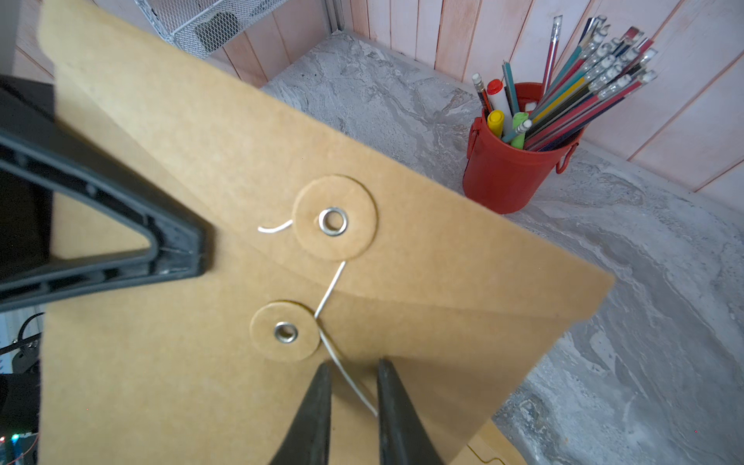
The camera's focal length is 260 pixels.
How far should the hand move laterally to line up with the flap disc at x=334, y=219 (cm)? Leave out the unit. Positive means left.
0.7
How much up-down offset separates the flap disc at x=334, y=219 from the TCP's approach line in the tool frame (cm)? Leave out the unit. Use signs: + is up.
5.7
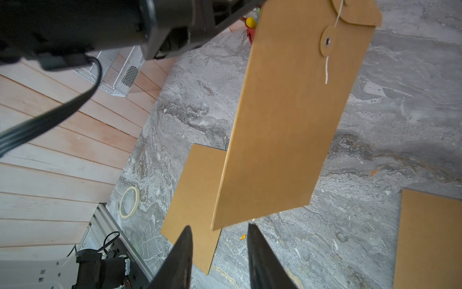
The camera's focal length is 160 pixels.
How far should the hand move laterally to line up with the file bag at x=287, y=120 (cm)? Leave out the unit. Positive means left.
-5.3
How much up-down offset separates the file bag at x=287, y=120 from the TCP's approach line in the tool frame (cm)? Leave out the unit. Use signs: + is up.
4.4
